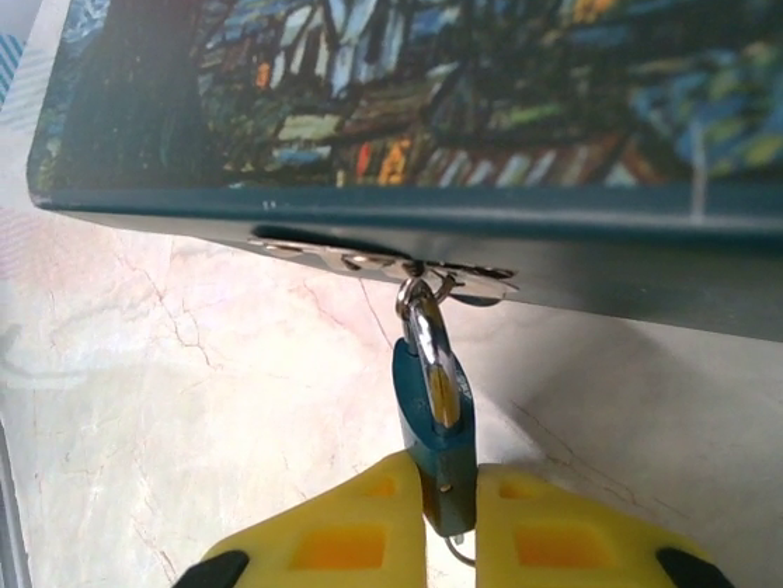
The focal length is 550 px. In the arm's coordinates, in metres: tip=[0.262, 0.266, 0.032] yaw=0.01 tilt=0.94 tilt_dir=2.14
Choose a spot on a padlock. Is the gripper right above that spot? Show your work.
Padlock: at (432, 416)
Going straight down, the gripper lands at: (451, 492)
Gap right in the picture ≈ 0.007 m, after correcting for the viewing angle (in raw pixels, the point is left of the landing spot)
Gap up in the picture ≈ 0.012 m
Picture right, in the arm's axes = (cos(yaw), sin(yaw)) = (cos(0.01), sin(0.01)) = (1.000, 0.010)
Picture up, in the arm's axes = (-sin(yaw), cos(yaw)) = (-0.010, 1.000)
Move = gap right * picture right + gap up * picture up = 0.007 * (1.000, 0.010) + 0.012 * (-0.010, 1.000) = (0.007, 0.012) m
Target = tip + move = (0.262, 0.266) + (0.007, 0.012) = (0.269, 0.278) m
Distance to move = sqrt(0.007^2 + 0.012^2) = 0.014 m
Lined up (within 0.02 m)? 0.014 < 0.02, so yes
